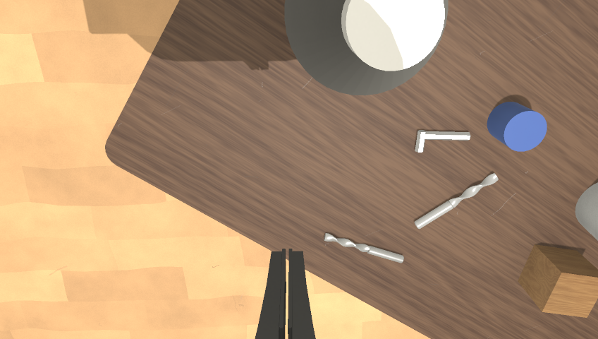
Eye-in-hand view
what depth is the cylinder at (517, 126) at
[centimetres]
29.3 centimetres

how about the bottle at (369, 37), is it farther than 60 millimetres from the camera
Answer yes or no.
yes

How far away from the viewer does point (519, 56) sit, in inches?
11.9 inches

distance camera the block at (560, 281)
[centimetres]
33.1 centimetres

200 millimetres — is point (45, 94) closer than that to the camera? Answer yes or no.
no

